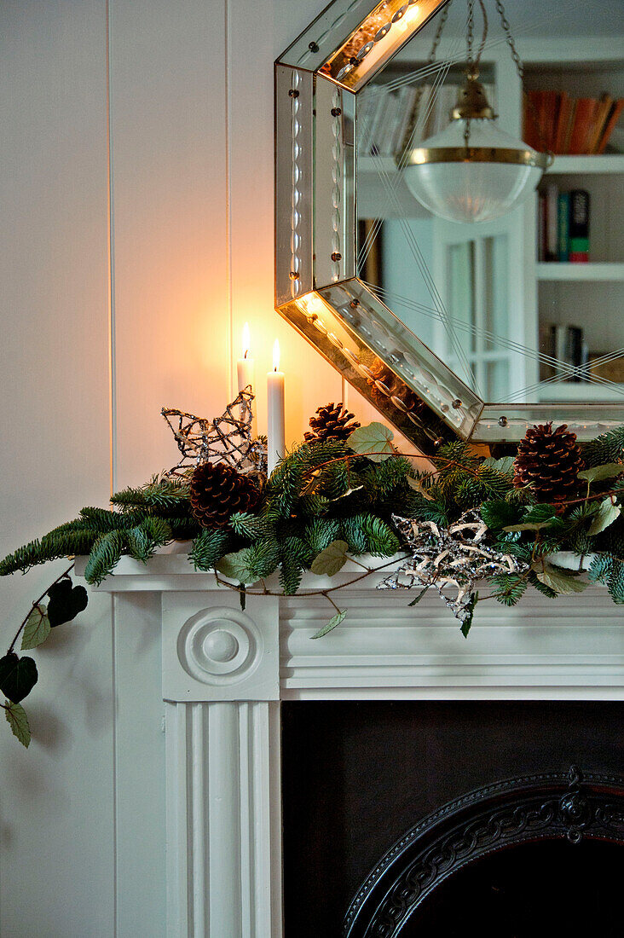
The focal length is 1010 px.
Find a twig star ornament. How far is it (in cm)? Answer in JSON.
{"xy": [448, 560], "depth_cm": 103.8}
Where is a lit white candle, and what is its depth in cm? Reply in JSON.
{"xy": [276, 412], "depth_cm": 119.5}
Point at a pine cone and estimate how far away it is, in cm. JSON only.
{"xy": [549, 462], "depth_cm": 106.0}
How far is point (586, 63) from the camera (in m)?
1.275
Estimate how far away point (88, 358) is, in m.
1.314
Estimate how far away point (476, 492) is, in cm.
109.2
